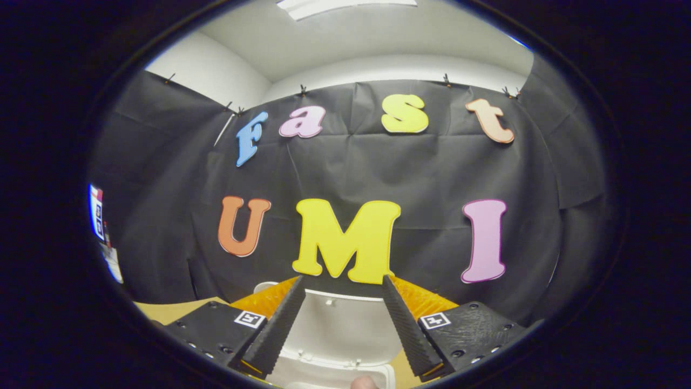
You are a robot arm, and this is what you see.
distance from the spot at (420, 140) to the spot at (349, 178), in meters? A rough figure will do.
~0.30 m
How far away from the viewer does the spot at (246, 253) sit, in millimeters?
~583 mm
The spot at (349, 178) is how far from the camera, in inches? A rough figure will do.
~22 in
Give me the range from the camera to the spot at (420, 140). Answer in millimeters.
~536 mm
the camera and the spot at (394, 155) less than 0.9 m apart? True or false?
true
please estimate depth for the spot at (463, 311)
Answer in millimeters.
~58 mm
